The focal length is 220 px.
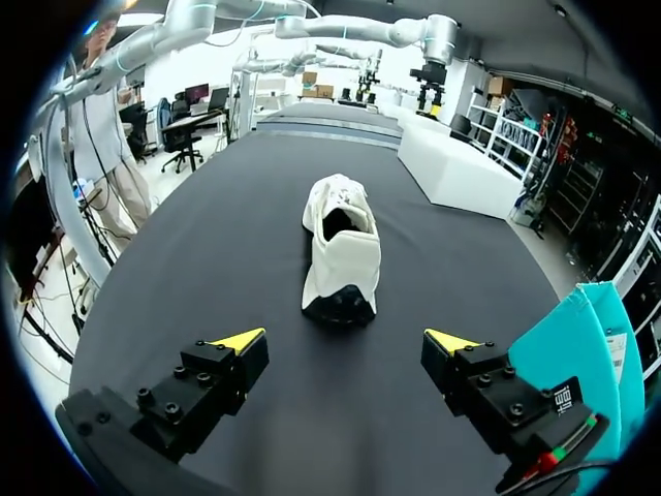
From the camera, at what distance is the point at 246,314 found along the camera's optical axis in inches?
9.34

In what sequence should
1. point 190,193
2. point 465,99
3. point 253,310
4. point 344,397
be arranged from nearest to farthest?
point 344,397 → point 253,310 → point 190,193 → point 465,99

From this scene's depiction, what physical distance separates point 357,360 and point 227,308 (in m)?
0.169

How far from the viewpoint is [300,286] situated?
28.2cm

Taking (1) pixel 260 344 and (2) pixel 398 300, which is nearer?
(1) pixel 260 344

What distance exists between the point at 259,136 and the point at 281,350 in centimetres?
88.8

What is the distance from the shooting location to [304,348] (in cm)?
22.1

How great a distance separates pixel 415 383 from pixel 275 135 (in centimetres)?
97.0

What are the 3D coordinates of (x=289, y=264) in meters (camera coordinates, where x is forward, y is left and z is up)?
(0.307, 0.082, -0.014)

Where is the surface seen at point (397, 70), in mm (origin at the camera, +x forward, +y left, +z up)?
(2921, -960, 3465)

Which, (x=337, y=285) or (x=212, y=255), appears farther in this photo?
(x=212, y=255)

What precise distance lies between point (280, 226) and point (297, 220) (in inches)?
1.42

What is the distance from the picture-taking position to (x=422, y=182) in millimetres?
569

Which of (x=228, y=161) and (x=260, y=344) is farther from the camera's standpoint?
(x=228, y=161)

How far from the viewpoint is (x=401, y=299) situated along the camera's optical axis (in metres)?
0.291

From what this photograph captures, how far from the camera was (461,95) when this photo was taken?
10.956 feet

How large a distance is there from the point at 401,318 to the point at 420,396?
0.346 ft

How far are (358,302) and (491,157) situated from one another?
15.122 feet

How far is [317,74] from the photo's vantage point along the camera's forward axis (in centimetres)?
309.3

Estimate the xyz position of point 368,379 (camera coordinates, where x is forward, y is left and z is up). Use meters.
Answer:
(0.205, -0.024, -0.135)

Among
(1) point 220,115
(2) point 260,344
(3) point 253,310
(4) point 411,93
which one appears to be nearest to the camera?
(2) point 260,344

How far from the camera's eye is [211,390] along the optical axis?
0.054m

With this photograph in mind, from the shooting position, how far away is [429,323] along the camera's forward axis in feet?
0.875
